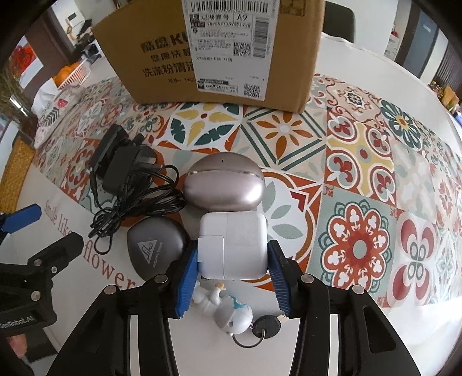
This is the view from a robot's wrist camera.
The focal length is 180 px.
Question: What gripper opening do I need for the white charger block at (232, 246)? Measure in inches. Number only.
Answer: 1.7

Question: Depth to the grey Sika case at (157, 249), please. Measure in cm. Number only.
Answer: 11.4

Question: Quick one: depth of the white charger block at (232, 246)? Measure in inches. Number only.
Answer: 4.1

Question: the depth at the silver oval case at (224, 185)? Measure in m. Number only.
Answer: 0.125

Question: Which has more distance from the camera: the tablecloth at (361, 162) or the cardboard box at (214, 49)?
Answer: tablecloth

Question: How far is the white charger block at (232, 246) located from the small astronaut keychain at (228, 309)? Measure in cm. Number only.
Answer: 4.4

